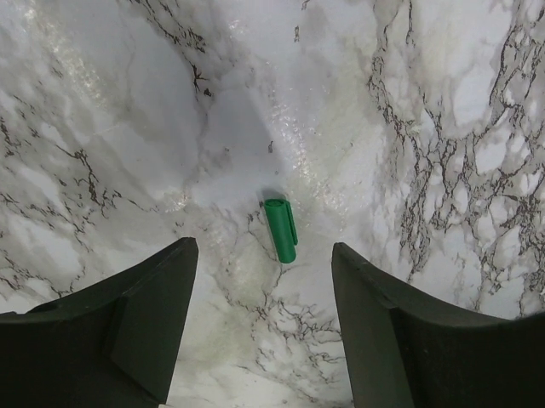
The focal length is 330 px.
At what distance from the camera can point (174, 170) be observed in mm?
168

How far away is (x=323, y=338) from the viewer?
0.259 meters

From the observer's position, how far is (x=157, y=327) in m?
0.101

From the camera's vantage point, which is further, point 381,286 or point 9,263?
point 9,263

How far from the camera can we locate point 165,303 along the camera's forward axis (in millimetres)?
109

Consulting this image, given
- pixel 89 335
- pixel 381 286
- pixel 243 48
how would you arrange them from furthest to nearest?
pixel 243 48, pixel 381 286, pixel 89 335

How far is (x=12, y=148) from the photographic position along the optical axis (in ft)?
0.482

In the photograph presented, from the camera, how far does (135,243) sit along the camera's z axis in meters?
0.184

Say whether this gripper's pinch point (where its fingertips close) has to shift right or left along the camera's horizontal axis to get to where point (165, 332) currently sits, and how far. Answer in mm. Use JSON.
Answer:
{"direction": "left", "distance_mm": 30}

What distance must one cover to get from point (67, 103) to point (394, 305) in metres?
0.151

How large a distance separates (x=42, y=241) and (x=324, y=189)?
0.153 metres

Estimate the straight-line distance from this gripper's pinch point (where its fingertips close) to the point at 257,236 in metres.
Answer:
0.049

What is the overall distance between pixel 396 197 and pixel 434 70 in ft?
0.242

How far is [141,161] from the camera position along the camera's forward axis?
162 millimetres

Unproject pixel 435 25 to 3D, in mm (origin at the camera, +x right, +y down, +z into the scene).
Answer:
(78, -88, 159)

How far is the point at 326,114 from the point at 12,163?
15.0 centimetres

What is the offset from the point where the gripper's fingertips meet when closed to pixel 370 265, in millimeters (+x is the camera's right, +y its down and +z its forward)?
(38, 0, -40)

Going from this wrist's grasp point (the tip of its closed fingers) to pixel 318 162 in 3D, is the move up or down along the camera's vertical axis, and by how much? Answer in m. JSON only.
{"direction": "up", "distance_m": 0.043}

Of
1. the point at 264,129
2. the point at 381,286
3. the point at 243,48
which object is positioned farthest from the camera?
the point at 264,129

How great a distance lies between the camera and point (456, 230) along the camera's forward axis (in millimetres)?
232

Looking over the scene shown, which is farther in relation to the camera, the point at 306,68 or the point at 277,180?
the point at 277,180

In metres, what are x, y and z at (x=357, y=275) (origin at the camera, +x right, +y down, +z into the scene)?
(0.026, 0.021, 0.103)

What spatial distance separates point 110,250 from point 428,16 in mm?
201

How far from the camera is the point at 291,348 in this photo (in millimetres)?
257

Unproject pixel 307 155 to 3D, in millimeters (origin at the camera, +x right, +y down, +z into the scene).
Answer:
(18, -28, 179)

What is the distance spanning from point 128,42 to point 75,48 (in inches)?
0.82
